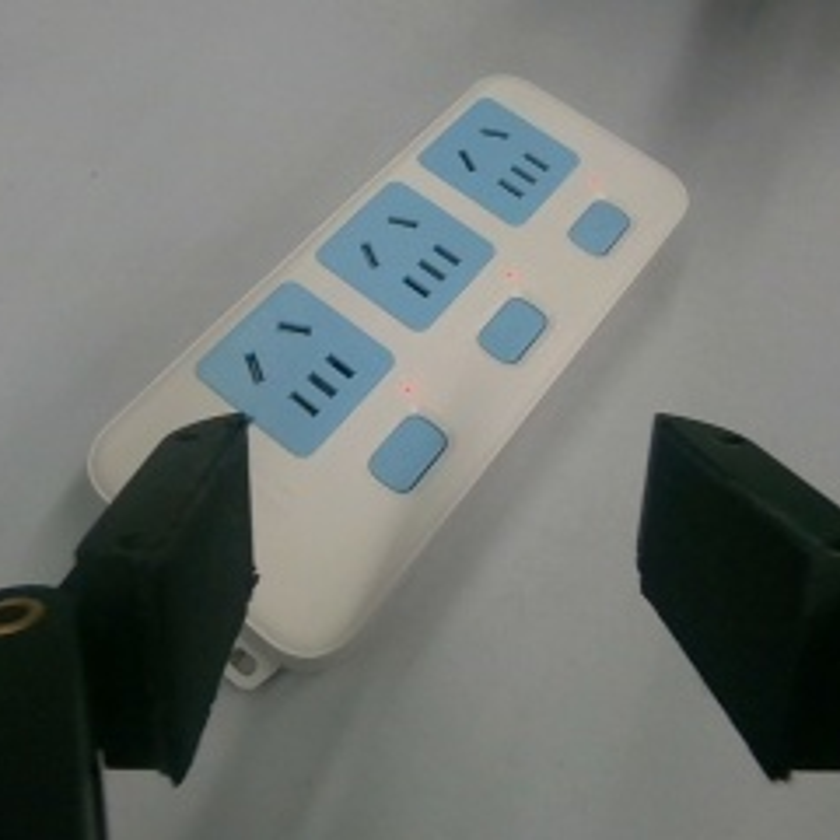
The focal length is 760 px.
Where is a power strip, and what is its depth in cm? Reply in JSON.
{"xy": [393, 348], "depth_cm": 18.0}
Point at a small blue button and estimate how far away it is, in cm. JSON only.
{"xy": [414, 446], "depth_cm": 17.0}
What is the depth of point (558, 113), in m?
0.215
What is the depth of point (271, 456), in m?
0.166
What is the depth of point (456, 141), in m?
0.206
